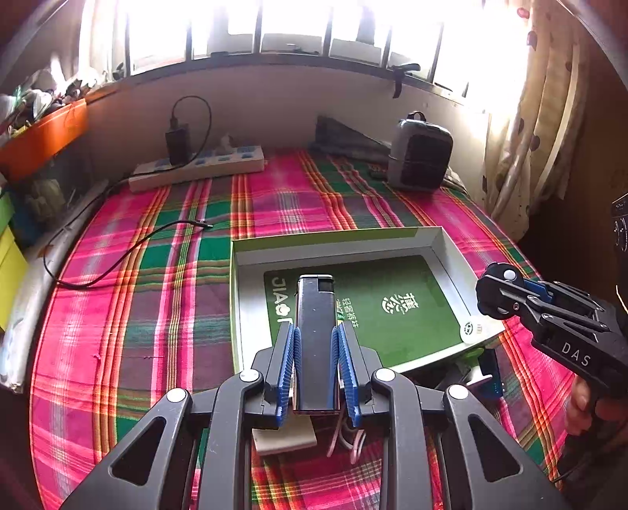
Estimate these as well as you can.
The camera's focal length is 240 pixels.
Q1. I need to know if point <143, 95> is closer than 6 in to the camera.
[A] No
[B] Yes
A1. [A] No

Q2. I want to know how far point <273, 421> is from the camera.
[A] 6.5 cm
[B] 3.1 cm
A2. [A] 6.5 cm

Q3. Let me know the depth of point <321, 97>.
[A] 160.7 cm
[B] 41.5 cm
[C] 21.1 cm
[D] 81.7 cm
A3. [B] 41.5 cm

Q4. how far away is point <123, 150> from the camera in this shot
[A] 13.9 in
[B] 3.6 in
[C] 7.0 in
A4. [A] 13.9 in

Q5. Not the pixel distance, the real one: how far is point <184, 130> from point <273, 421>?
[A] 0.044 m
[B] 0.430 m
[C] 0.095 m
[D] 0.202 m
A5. [B] 0.430 m

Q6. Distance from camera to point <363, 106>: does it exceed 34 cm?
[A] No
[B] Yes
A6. [B] Yes

